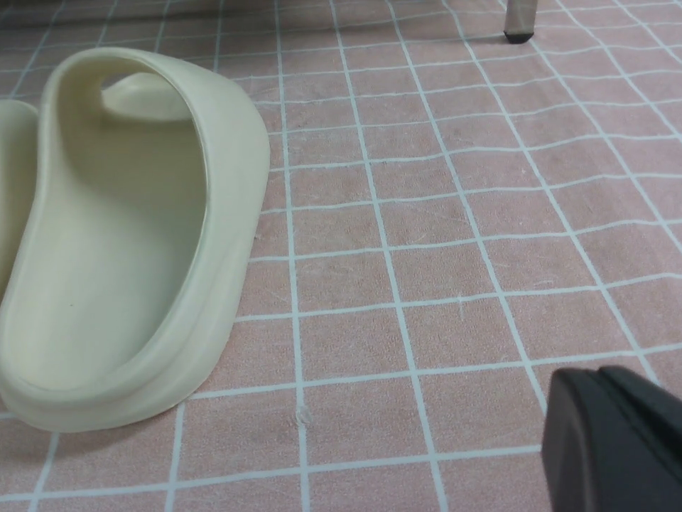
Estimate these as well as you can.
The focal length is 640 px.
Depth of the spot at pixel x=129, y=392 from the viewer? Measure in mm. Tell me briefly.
The spot at pixel x=129, y=392 sits 244 mm from the camera.
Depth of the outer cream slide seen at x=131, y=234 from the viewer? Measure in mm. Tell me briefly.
The outer cream slide seen at x=131, y=234 sits 322 mm from the camera.
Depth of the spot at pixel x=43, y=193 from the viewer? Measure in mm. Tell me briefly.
The spot at pixel x=43, y=193 sits 300 mm from the camera.
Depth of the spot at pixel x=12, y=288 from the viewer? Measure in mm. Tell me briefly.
The spot at pixel x=12, y=288 sits 270 mm from the camera.
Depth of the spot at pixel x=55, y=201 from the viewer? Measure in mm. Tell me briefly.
The spot at pixel x=55, y=201 sits 306 mm from the camera.
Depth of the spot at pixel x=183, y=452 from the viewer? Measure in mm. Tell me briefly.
The spot at pixel x=183, y=452 sits 251 mm from the camera.
